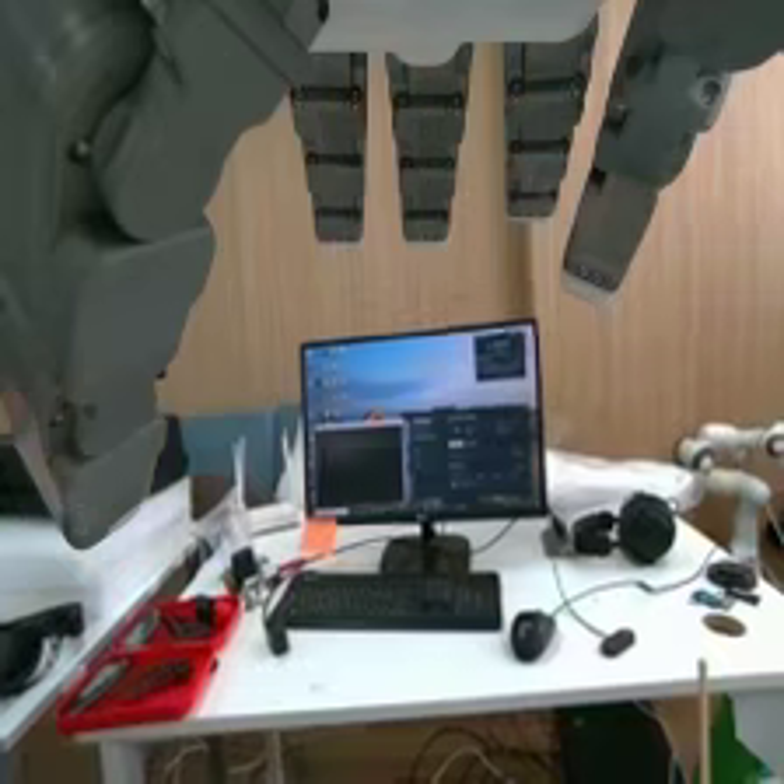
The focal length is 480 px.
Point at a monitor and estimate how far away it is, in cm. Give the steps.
Pixel: (421, 428)
Edge pixels: (307, 435), (541, 425)
Span in pixels = sqrt((541 - 307)^2 + (435 - 425)^2) = 234 px
True span ≈ 53.0 cm
Depth = focal length * true span / span in pixels = 480 * 53.0 / 234 = 108.7 cm
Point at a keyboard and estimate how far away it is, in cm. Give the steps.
Pixel: (351, 603)
Edge pixels: (282, 599), (498, 604)
Span in pixels = sqrt((498 - 282)^2 + (604 - 599)^2) = 216 px
True span ≈ 43.4 cm
Depth = focal length * true span / span in pixels = 480 * 43.4 / 216 = 96.4 cm
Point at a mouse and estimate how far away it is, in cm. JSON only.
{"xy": [533, 631], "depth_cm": 77.8}
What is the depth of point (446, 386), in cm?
107.4
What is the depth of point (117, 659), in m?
0.826
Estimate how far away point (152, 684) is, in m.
0.760
